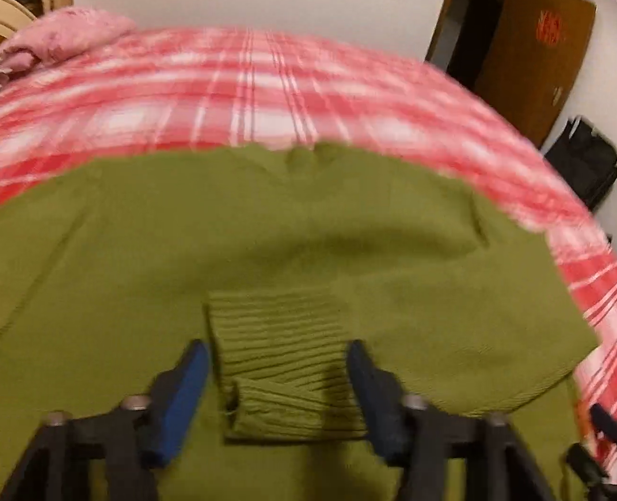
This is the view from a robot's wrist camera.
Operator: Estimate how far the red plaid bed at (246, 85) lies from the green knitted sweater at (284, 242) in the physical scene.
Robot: It comes to 12.2 inches.
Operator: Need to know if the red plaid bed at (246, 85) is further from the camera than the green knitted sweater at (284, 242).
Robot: yes
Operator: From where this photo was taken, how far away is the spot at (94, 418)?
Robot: Close to 2.2 inches.
